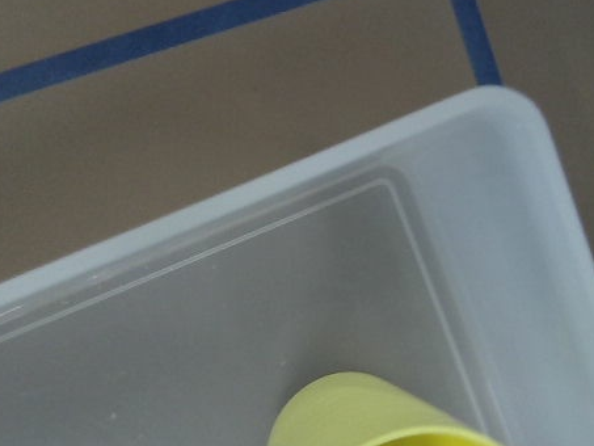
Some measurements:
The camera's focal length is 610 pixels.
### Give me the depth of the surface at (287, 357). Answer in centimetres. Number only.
23.3

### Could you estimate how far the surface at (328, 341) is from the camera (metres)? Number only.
0.234

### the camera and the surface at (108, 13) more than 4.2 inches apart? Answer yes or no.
Yes.

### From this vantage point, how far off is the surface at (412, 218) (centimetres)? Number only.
23.2

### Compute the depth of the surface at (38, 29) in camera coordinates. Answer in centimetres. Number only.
22.2

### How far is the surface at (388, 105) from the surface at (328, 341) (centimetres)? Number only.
9.3

